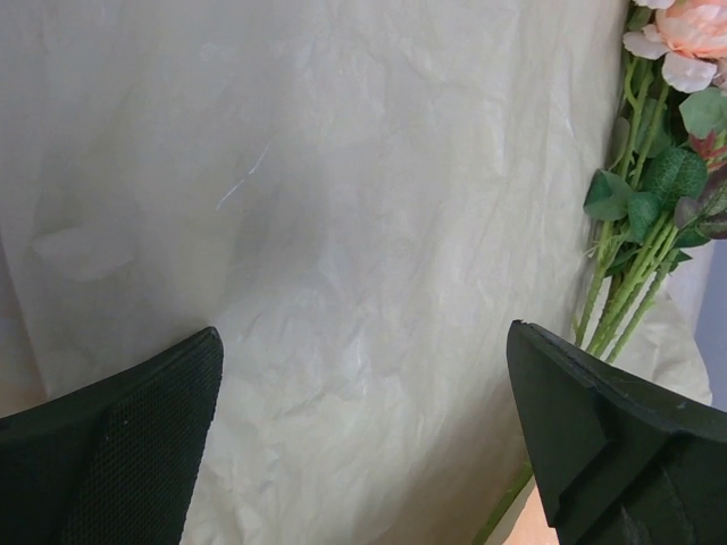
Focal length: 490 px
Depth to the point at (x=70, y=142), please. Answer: 0.117m.
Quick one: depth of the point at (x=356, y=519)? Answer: 0.220m.
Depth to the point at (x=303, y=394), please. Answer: 0.184m.
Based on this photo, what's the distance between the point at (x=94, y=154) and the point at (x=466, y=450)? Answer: 0.239m.
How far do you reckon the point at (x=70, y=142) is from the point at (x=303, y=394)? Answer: 0.113m.
